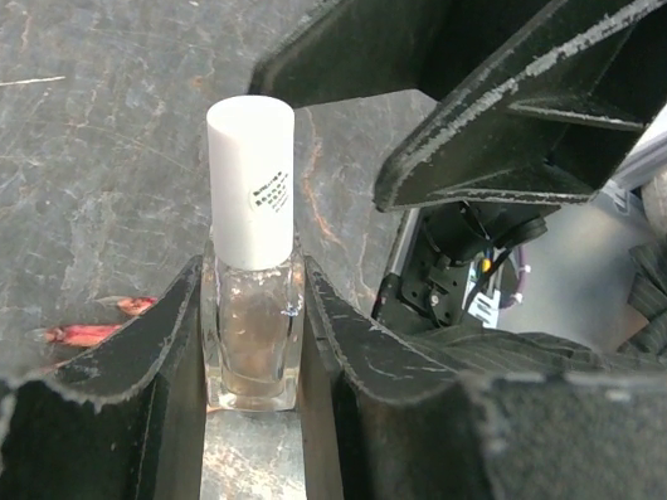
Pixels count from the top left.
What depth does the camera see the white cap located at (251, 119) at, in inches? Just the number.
3.7
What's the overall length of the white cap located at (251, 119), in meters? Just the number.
0.033
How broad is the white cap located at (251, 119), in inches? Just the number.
0.6
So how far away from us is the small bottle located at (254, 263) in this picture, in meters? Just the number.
0.105
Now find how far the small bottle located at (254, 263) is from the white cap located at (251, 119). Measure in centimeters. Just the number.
2.9
